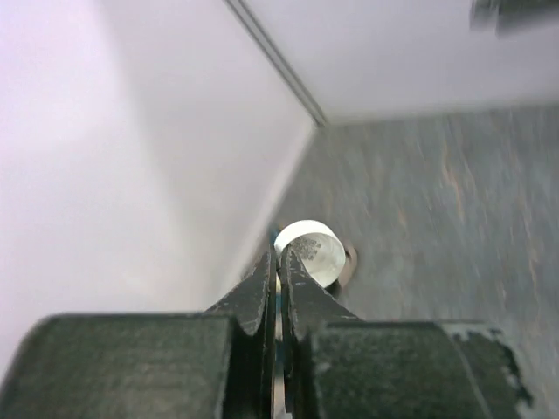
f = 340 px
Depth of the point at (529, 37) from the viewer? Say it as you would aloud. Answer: fifty-seven centimetres
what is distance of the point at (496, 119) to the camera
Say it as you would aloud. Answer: sixty-four centimetres
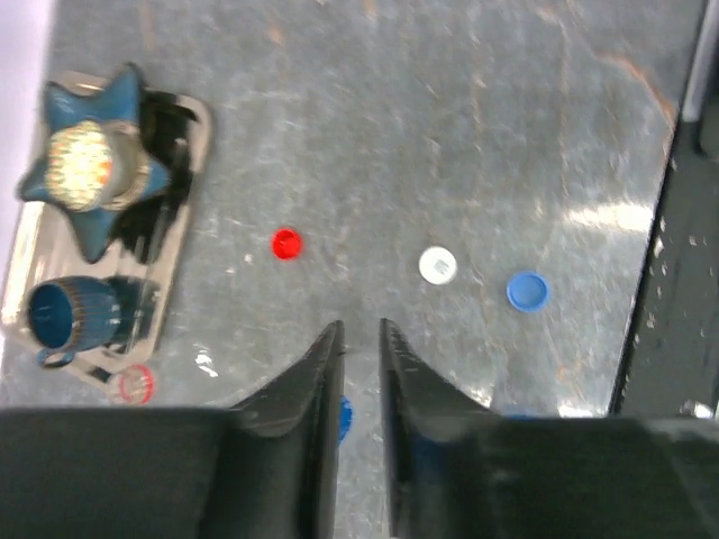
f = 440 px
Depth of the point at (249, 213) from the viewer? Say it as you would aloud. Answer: forty-six centimetres
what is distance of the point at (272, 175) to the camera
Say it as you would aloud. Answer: forty-five centimetres
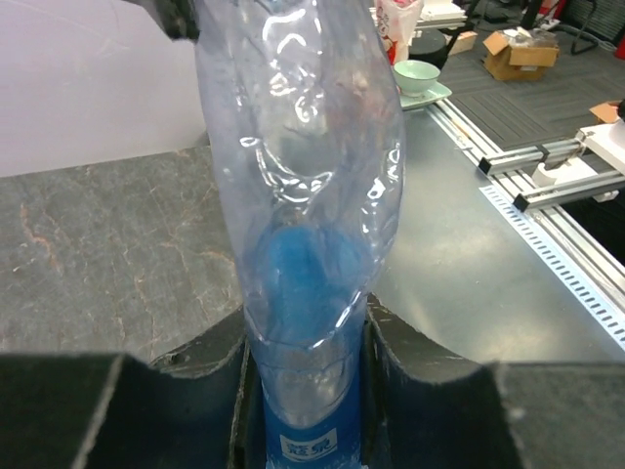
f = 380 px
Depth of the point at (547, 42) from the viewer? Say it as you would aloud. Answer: two hundred eighty-three centimetres
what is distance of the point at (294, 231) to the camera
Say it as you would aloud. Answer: eight centimetres
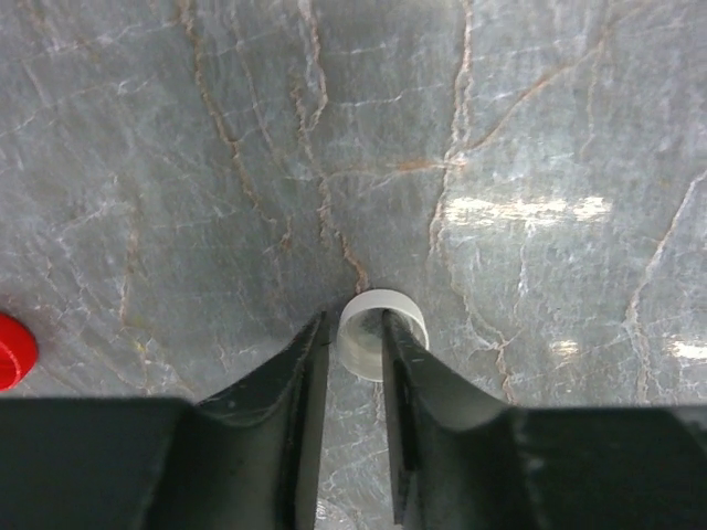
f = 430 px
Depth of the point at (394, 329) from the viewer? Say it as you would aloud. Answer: twelve centimetres
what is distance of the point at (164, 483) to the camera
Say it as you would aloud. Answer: three centimetres
